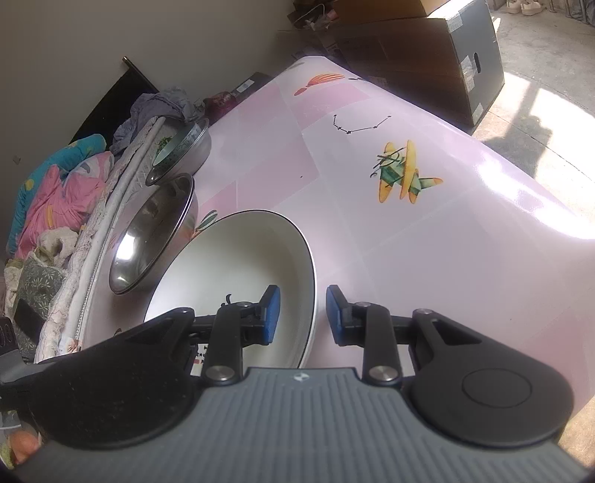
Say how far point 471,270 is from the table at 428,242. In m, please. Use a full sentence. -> From point 471,270 to the table at 428,242 it is 0.035 meters.
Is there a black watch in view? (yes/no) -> No
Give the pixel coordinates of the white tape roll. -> This image doesn't seem to have a white tape roll in it.
